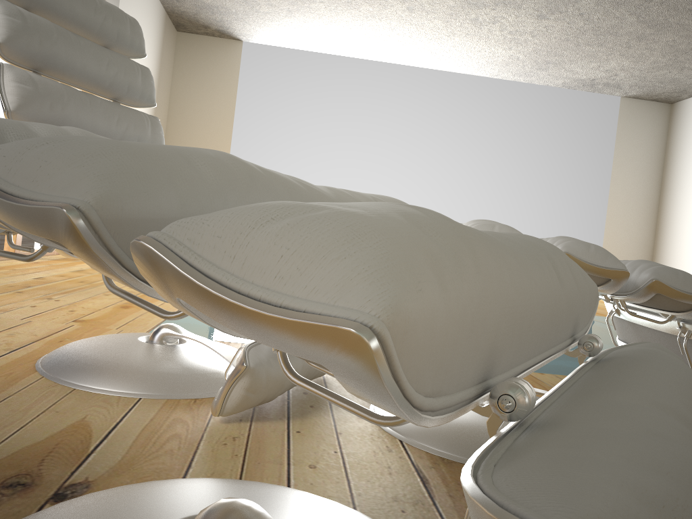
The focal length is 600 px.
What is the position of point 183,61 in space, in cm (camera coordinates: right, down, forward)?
(-184, -204, 677)

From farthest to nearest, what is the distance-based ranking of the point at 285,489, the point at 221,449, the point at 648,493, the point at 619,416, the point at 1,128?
the point at 221,449, the point at 285,489, the point at 1,128, the point at 619,416, the point at 648,493

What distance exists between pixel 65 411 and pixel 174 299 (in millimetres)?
976

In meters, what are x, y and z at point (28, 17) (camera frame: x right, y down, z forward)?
(-0.74, -0.52, 1.39)

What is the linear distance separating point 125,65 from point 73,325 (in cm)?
81

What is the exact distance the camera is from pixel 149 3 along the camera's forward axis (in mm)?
5488

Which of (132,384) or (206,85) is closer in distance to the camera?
(132,384)

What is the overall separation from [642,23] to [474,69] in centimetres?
209

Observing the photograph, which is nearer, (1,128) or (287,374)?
(287,374)

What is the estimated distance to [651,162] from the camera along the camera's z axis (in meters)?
7.31

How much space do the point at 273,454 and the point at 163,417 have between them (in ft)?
0.81

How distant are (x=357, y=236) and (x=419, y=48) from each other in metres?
6.50

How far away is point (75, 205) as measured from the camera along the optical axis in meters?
0.28

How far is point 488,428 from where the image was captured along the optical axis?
12.1 inches

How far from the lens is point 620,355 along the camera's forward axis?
555 mm

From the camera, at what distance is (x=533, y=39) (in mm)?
5710

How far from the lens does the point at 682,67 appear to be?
5983mm

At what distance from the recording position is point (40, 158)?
311mm

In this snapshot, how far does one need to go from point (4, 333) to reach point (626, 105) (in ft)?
24.1

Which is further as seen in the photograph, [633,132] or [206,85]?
[633,132]

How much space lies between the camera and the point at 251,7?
18.8ft

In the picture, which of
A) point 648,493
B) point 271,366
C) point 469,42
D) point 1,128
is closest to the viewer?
point 648,493

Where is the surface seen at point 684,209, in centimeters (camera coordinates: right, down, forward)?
(387, -36, 685)
